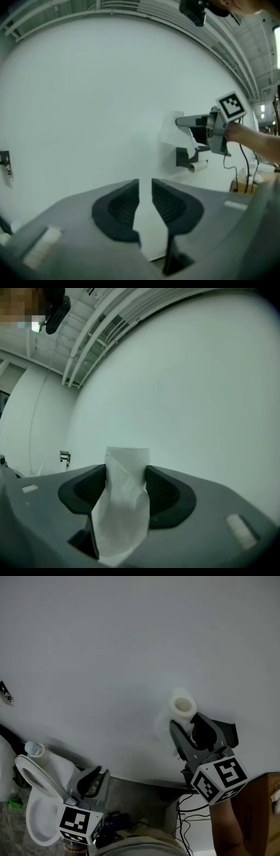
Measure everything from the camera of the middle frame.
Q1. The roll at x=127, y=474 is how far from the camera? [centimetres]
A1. 8.9 centimetres.

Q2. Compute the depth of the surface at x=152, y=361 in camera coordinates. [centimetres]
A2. 27.2 centimetres.

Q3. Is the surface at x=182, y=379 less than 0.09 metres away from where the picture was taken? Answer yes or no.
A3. No.

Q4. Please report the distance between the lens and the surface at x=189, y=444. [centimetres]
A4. 15.2 centimetres.

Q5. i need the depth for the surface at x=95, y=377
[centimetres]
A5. 83.3 centimetres.

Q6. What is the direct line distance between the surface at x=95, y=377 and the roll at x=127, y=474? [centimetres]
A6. 113.9 centimetres.

